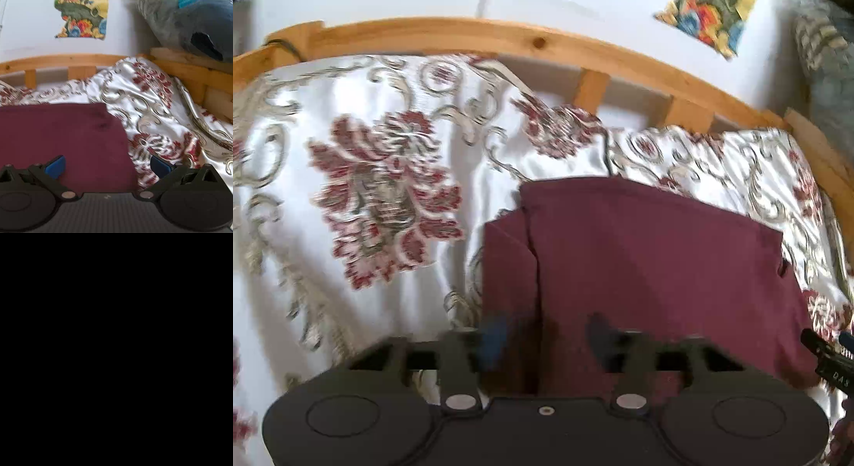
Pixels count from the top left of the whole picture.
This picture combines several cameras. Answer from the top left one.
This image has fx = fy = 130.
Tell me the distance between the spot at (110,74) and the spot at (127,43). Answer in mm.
About 283 mm apart.

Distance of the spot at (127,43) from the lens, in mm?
Roughly 605 mm from the viewpoint.

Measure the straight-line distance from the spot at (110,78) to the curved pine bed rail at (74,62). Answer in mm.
roughly 189 mm

